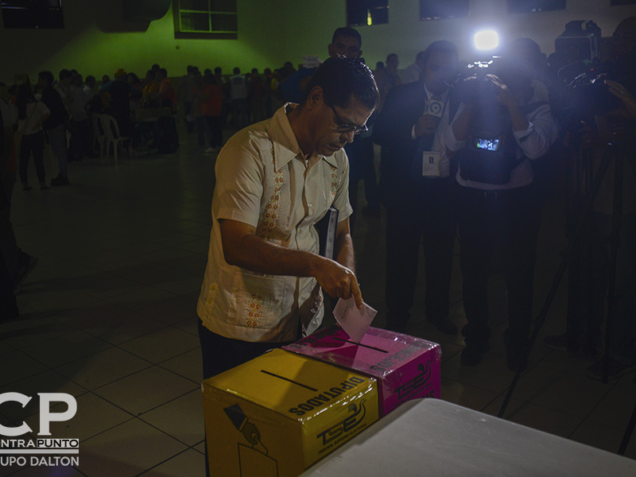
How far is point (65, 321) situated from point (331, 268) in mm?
3041

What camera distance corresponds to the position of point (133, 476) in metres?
2.30

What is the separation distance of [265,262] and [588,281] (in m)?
2.30

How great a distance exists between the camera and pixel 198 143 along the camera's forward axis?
44.7 ft

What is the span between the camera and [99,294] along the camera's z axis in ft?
14.3

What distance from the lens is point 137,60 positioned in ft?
59.6

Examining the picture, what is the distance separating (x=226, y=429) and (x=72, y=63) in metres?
17.6

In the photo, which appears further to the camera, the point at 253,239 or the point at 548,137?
the point at 548,137

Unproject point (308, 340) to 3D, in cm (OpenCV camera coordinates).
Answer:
(-2, 24, 145)

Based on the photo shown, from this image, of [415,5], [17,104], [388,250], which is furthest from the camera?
[415,5]

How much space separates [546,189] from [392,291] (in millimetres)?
1043

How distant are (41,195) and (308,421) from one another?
312 inches

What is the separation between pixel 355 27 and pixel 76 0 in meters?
8.15

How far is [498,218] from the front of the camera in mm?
3039

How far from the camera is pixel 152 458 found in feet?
7.89

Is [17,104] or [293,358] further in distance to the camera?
[17,104]

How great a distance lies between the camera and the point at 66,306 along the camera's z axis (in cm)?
414

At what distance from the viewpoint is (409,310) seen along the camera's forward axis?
12.8ft

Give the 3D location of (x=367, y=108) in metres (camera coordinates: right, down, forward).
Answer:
(0.12, -0.32, 1.51)

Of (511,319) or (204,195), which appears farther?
(204,195)

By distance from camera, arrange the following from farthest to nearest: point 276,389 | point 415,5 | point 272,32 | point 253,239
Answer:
1. point 272,32
2. point 415,5
3. point 253,239
4. point 276,389

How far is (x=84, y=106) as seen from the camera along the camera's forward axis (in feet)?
36.9

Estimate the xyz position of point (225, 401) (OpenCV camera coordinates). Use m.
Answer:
(-0.17, 0.30, 1.15)
